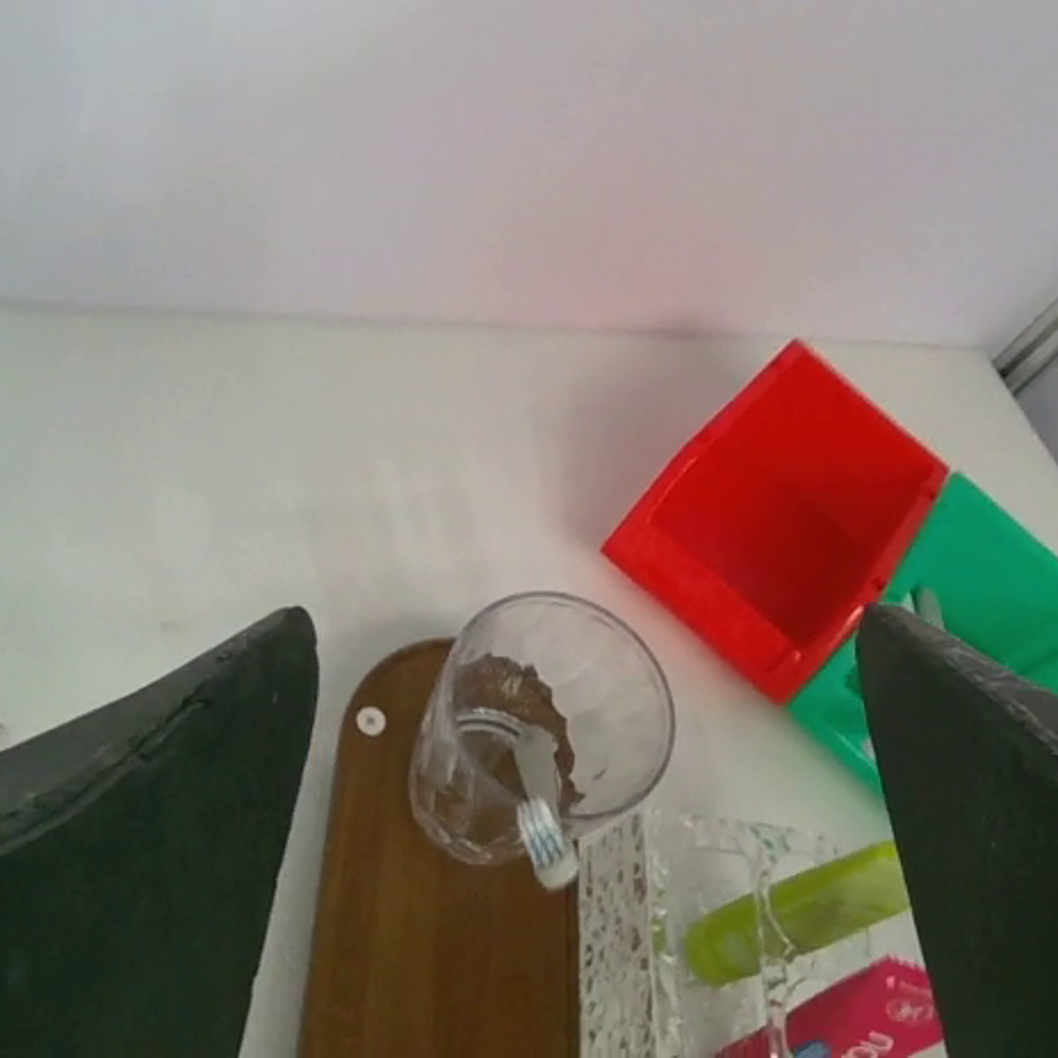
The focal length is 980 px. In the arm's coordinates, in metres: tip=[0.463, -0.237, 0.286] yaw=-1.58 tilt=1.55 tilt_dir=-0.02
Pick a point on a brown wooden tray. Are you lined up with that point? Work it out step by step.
Brown wooden tray: pixel (443, 938)
Where the gripper would land if it went straight down: (277, 1004)
Offset right in the picture ≈ 0.052 m
Offset up in the picture ≈ 0.021 m
Picture right, in the arm's axes = (cos(yaw), sin(yaw)) = (cos(-1.58), sin(-1.58)) = (-0.009, -1.000)
Picture up, in the arm's axes = (-sin(yaw), cos(yaw)) = (1.000, -0.009)
Move = offset right × picture right + offset up × picture up = 0.052 × (-0.009, -1.000) + 0.021 × (1.000, -0.009) = (0.021, -0.052) m
Target = tip + move = (0.463, -0.237) + (0.021, -0.052) = (0.484, -0.289) m
Distance to move = √(0.021² + (-0.052)²) = 0.056 m
Lined up (within 0.02 m)? 0.056 ≥ 0.02, so no
